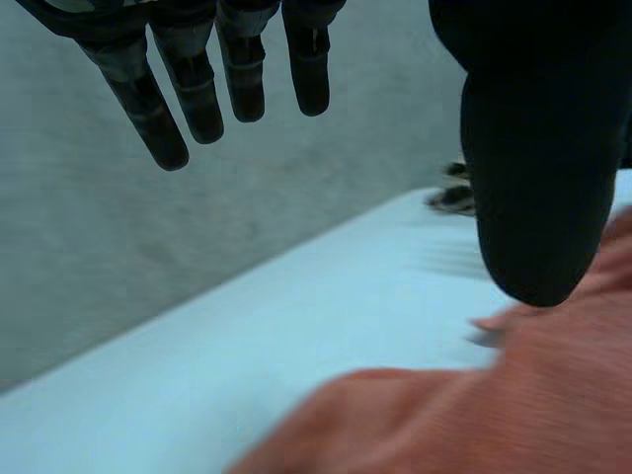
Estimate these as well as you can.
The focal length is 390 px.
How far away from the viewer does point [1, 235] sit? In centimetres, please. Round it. 53 cm
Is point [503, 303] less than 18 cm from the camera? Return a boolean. False
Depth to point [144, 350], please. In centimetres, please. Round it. 53 cm
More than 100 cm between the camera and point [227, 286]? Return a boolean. False
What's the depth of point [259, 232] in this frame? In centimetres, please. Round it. 75 cm
